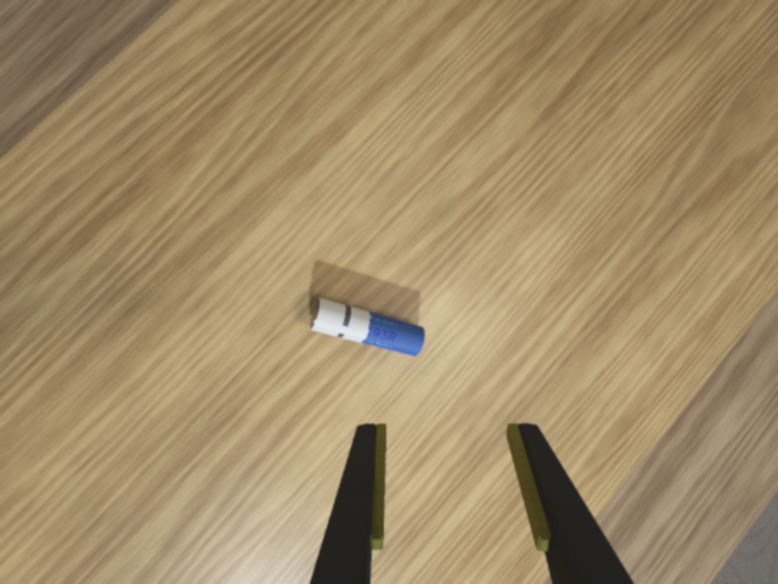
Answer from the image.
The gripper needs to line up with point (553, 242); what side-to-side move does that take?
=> 69 millimetres to the right.
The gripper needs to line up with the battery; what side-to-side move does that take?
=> 24 millimetres to the left.
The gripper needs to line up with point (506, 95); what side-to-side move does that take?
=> 40 millimetres to the right.
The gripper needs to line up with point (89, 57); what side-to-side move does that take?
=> 127 millimetres to the left.
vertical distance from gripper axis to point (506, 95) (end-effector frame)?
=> 52 millimetres up.
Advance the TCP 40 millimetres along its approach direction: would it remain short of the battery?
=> Yep.
